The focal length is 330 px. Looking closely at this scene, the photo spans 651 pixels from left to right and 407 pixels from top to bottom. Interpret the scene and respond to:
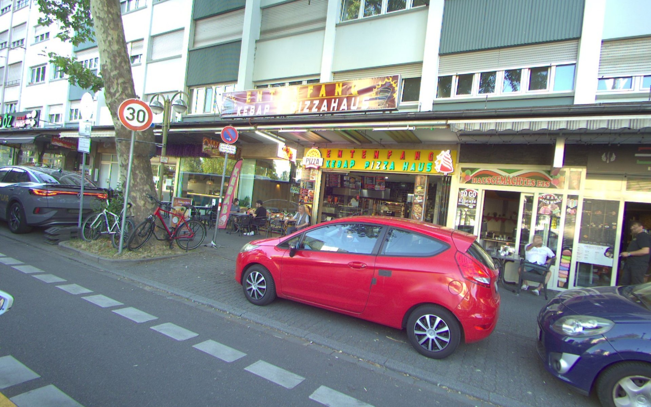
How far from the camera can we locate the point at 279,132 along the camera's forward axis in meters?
9.58

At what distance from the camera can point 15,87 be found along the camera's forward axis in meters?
24.6

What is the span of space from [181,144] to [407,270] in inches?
542

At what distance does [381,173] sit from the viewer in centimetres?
1024

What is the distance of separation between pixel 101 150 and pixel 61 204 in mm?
12382

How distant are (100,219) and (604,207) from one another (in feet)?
38.2

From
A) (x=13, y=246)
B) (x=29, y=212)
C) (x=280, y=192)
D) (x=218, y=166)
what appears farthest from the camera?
(x=218, y=166)

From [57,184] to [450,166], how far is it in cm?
998

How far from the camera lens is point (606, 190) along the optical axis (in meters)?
8.09

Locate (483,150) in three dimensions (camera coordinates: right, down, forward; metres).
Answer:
(4.14, -1.58, 8.83)

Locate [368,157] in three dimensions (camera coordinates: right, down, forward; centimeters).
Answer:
(130, -164, 1037)

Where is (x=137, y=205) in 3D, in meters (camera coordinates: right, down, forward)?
(-4.09, -0.15, 7.23)

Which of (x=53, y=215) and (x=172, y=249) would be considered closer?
(x=172, y=249)

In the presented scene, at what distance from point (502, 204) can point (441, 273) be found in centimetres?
1098

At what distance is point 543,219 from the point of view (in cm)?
819

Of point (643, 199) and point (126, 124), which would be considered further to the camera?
point (643, 199)

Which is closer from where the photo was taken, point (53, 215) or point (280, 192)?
point (53, 215)

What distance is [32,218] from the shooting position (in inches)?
305

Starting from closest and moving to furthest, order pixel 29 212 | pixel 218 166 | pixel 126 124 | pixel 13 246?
pixel 126 124 < pixel 13 246 < pixel 29 212 < pixel 218 166

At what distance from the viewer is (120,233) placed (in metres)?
6.86

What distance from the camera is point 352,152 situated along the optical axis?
34.9 ft

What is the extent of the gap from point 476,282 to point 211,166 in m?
17.8

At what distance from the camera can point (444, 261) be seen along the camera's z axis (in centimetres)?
382
